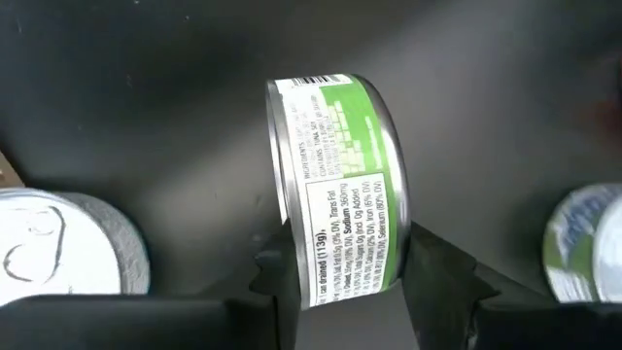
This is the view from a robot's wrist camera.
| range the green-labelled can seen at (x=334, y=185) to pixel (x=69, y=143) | 0.16 meters |
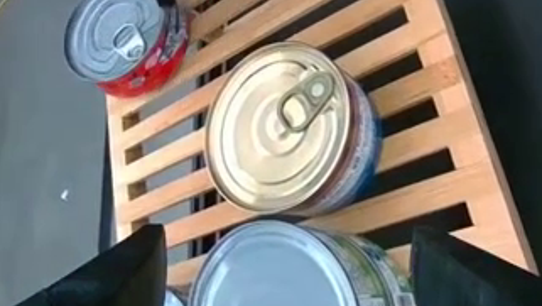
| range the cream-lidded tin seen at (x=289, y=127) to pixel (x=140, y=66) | 0.14 meters |
